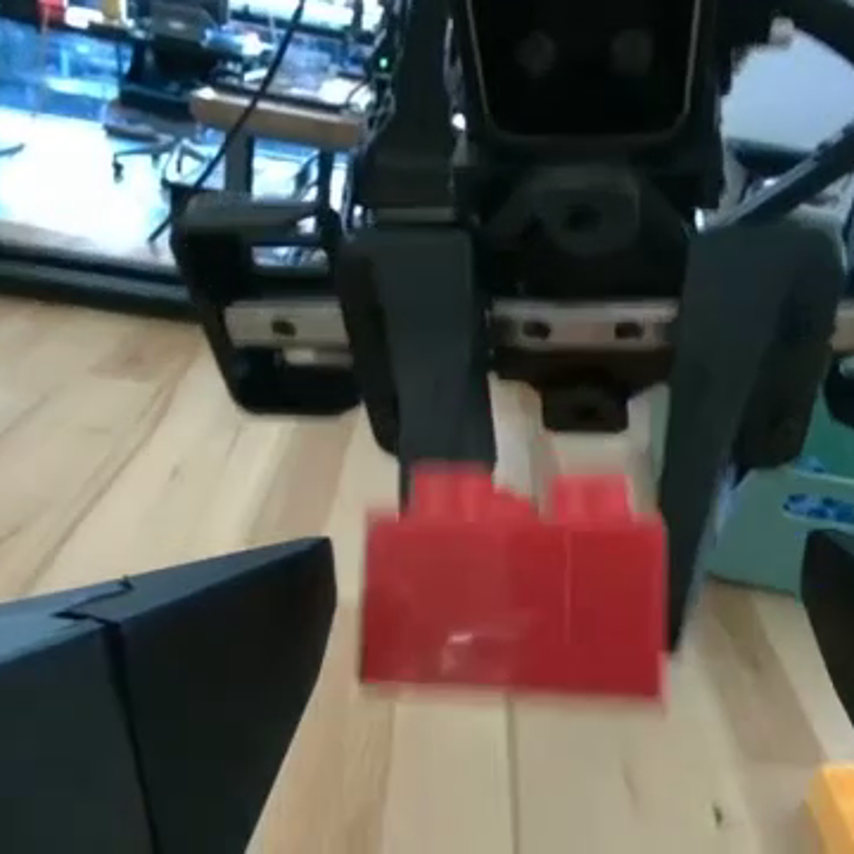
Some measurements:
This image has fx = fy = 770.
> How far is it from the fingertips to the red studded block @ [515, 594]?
2.8 centimeters
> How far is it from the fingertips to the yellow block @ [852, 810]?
22.7 centimeters
